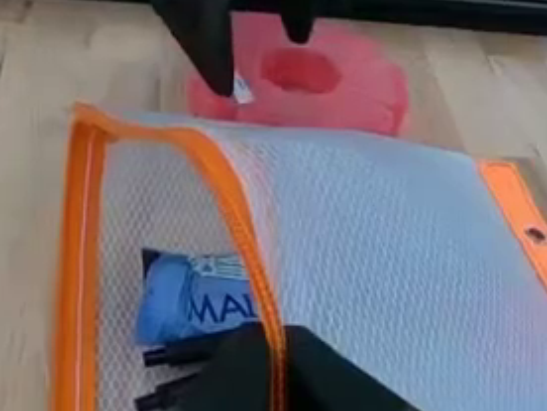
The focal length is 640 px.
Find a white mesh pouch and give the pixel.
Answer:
(379, 276)

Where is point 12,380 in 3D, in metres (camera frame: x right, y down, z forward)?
(-0.099, 0.066, 0.230)

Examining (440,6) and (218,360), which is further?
(440,6)

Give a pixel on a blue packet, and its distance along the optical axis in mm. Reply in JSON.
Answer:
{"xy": [187, 302], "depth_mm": 251}

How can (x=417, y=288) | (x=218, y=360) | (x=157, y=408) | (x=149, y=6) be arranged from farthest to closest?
(x=149, y=6), (x=417, y=288), (x=157, y=408), (x=218, y=360)

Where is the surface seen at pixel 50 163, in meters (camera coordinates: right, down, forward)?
(-0.112, -0.021, 0.314)

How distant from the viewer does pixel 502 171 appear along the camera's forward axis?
0.365 meters

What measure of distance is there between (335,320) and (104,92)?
18.8 cm

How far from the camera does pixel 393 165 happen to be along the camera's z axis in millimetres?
346

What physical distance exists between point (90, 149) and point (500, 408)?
22.2 centimetres

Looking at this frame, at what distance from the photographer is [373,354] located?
26.4 centimetres

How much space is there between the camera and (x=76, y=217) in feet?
0.951

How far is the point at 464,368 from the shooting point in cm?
26.8

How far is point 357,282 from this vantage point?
28.9 centimetres

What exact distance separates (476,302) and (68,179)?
19.9 cm

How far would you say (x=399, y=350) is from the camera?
268mm

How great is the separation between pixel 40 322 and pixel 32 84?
0.163 m

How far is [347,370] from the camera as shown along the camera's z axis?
8.4cm

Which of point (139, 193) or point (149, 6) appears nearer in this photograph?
point (139, 193)
